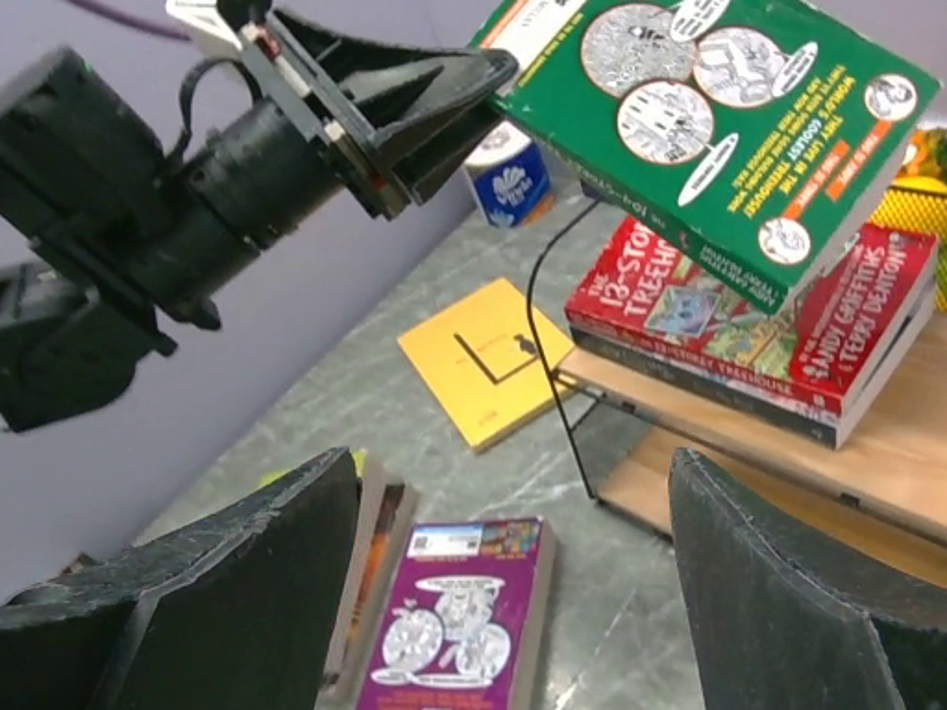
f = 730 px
Moving the green book at pixel (746, 122) over to the purple book at pixel (454, 662) requires a horizontal shift in the frame to the left.
Relative to the green book at pixel (746, 122), the purple book at pixel (454, 662) in camera depth is farther.
In image terms, the vertical direction the green book at pixel (746, 122) must move to reach the purple book at pixel (454, 662) is down.
